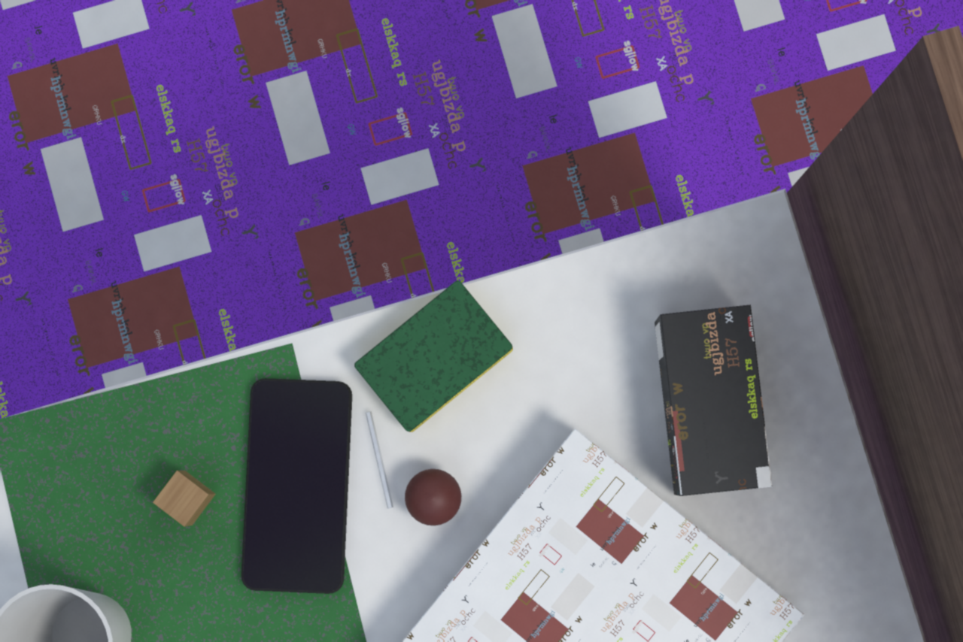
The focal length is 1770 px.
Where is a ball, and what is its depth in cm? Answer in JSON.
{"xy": [432, 497], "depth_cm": 130.8}
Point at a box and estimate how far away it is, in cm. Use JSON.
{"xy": [712, 401], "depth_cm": 127.9}
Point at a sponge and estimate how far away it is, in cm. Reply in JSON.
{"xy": [433, 356], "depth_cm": 133.1}
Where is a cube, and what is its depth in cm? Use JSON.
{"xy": [184, 498], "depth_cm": 132.7}
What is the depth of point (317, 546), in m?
1.342
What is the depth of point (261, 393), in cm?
135.3
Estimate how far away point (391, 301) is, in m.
2.091
